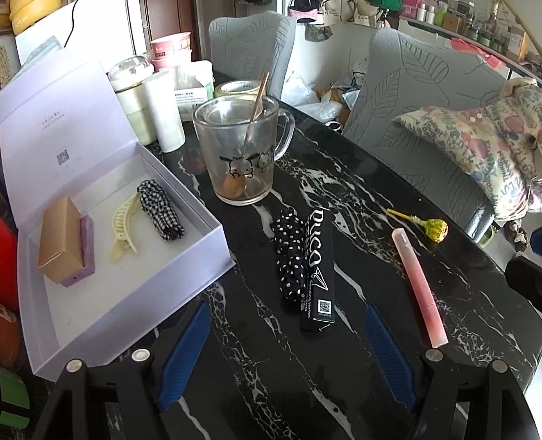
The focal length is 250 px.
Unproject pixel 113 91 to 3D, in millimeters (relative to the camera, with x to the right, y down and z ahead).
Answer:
(-250, -208, 303)

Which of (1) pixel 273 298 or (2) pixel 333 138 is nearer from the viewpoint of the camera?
(1) pixel 273 298

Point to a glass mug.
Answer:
[241,152]

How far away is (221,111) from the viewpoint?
257 millimetres

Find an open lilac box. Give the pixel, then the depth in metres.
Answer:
(187, 263), 0.191 metres

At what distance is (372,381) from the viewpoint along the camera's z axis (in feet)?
0.527

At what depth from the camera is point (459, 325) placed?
0.594ft

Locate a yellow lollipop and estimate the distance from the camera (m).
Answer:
(433, 227), 0.240 m

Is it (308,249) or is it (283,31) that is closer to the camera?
(308,249)

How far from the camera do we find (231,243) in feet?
0.849

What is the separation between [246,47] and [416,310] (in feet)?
2.550

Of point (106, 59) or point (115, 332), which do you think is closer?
point (115, 332)

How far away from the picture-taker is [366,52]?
1.712 m

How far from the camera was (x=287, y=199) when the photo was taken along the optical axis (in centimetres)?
29.9

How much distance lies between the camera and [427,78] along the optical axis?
1.272 feet

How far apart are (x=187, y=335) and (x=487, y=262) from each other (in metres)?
0.335

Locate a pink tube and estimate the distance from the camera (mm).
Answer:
(419,287), 202 mm

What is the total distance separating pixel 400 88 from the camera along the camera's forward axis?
43.5 centimetres

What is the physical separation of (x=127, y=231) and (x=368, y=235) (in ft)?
0.877

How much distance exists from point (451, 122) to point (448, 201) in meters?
0.156

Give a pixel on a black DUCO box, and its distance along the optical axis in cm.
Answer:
(317, 270), 20.2 cm

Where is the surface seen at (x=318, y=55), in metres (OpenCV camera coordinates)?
(0.389, -1.449, 1.832)
